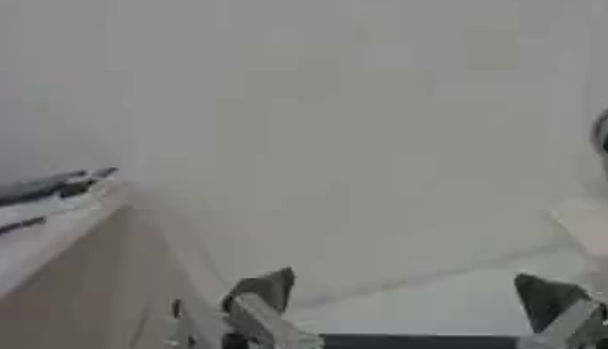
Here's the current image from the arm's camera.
The surface at <299, 44> lies at roughly sixty-five centimetres from the camera.
From the viewpoint of this photo, the surface at <18, 280> is fifty-three centimetres away.
Of the surface at <287, 171> and the surface at <52, 334>, the one nearer the lens is the surface at <287, 171>.
Taking depth into account, the surface at <97, 87> and the surface at <177, 230> are twenty centimetres apart.
The surface at <19, 111> has a depth from the camera of seventy-five centimetres.
The surface at <97, 87> is at a depth of seventy-two centimetres.
